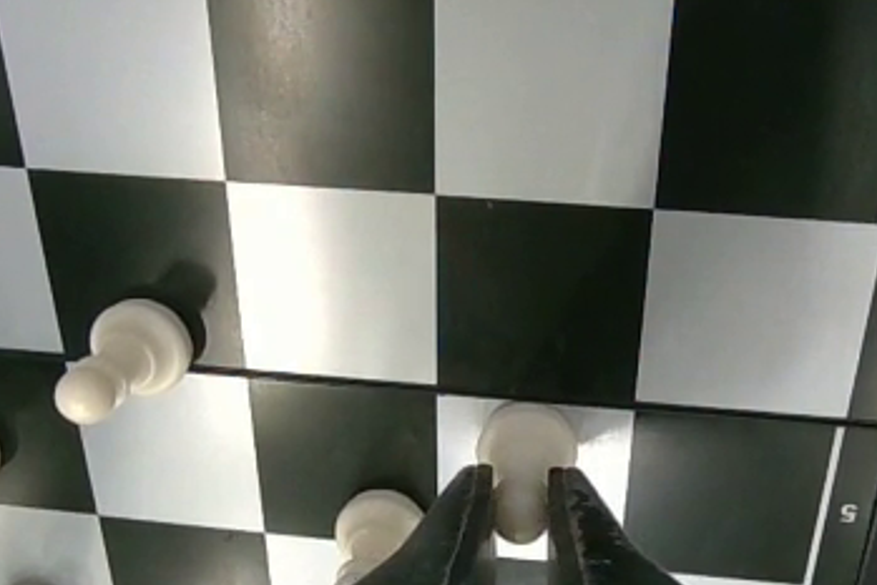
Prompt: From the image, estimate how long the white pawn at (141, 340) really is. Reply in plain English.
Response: The physical length of the white pawn at (141, 340) comes to roughly 2 cm.

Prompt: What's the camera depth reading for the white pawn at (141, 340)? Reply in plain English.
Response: The white pawn at (141, 340) appears at a camera distance of 15 cm.

